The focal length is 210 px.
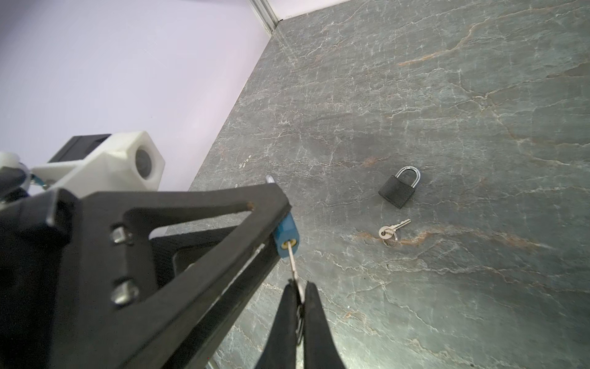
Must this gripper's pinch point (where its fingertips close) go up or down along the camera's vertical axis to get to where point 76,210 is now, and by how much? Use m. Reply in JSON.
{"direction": "up", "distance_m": 0.039}

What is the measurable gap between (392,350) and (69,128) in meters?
0.604

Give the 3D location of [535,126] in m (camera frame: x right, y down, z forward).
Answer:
(0.253, -0.051, 0.220)

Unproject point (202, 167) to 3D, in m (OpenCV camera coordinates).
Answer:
(-0.248, -0.025, 0.533)

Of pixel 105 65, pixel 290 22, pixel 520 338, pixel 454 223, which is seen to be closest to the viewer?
pixel 520 338

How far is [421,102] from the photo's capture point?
296 mm

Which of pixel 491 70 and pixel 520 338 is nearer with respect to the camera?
pixel 520 338

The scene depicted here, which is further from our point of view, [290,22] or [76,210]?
[290,22]

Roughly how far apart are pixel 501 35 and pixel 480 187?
207 millimetres

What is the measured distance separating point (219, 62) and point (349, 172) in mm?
484

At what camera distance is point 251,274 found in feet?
0.327

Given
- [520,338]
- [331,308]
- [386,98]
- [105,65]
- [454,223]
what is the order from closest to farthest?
[520,338]
[454,223]
[331,308]
[386,98]
[105,65]

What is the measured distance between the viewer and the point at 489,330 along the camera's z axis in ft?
0.599

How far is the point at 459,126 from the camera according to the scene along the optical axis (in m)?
0.259

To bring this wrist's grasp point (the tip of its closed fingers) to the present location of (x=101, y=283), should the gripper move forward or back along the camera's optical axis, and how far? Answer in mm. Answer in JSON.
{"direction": "back", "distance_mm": 33}

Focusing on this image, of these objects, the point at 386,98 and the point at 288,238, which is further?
the point at 386,98

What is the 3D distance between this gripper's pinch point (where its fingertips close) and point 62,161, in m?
0.149

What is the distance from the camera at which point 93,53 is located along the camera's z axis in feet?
1.285

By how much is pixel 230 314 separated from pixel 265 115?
17.06 inches

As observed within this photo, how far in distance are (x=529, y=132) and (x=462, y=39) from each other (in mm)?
164

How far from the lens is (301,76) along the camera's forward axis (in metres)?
0.464

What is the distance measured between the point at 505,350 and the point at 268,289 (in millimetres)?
256

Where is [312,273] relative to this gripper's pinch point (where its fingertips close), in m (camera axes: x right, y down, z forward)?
(0.021, 0.072, 0.188)

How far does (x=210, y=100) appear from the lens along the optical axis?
56.4cm

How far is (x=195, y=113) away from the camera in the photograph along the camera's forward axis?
53.9 centimetres

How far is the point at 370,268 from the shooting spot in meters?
0.249

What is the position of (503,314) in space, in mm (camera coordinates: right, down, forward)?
(181, 113, 182)
